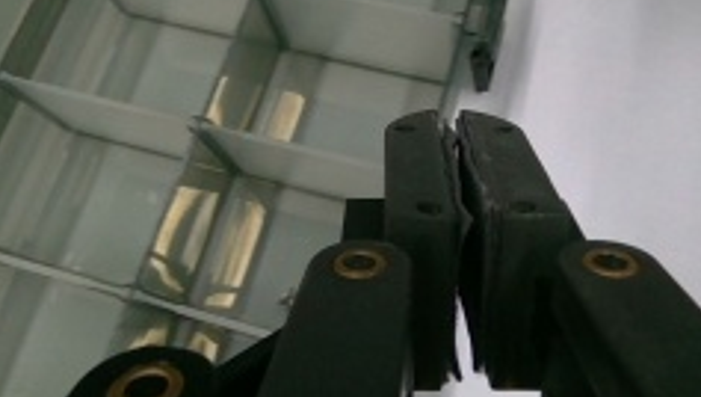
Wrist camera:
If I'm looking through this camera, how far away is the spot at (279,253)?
The camera is 20.8 cm from the spot at (279,253).
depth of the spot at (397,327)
The camera is 6.5 cm from the spot at (397,327).
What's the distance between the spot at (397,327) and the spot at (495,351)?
The distance is about 2.5 cm.
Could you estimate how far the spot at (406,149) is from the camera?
9.9 cm, roughly.
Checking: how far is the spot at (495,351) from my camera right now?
Its depth is about 8.5 cm.
